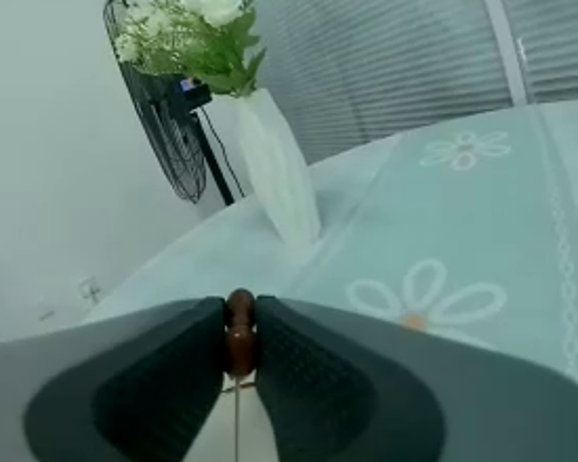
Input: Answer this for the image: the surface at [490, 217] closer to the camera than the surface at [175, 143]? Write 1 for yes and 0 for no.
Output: 1
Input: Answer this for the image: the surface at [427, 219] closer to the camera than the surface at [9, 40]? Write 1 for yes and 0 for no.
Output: 1
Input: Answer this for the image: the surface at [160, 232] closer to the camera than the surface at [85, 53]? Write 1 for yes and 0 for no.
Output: 0
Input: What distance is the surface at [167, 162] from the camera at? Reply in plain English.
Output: Approximately 114.1 cm.
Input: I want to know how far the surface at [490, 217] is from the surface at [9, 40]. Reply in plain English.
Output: My estimate is 179.3 cm.
